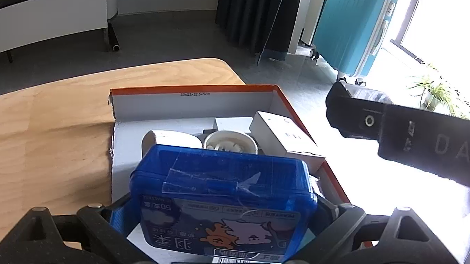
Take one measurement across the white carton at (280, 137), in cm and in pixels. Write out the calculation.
Physical span: about 9.1 cm
Edges: (250, 124), (323, 156)
Span in the image = sqrt((323 - 250)^2 + (156 - 124)^2) = 80 px
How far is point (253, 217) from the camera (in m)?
0.107
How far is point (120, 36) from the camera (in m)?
1.331
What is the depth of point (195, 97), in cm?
33.0
